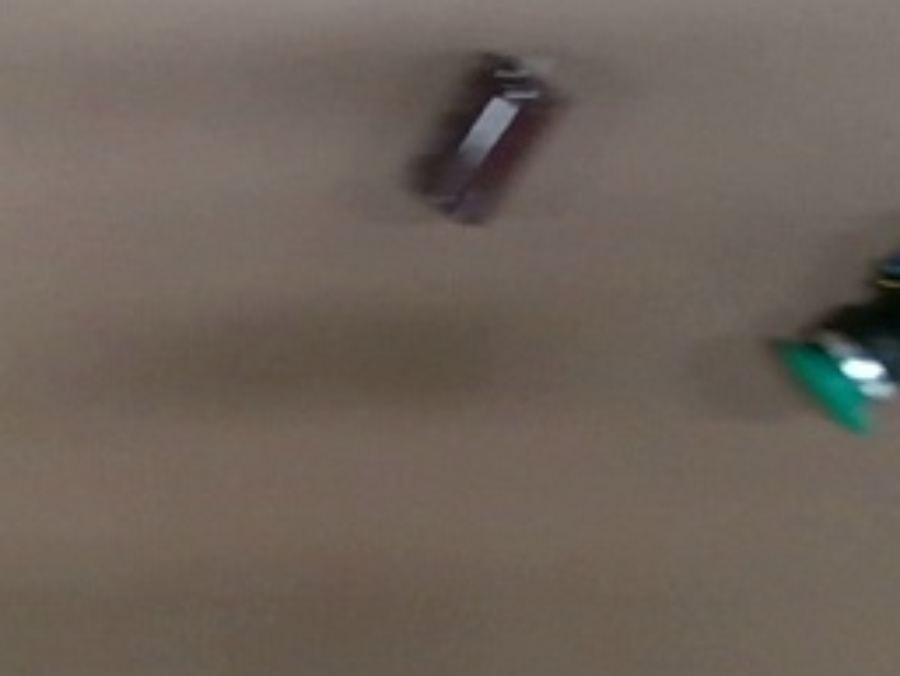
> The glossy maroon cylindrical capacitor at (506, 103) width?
~29 mm
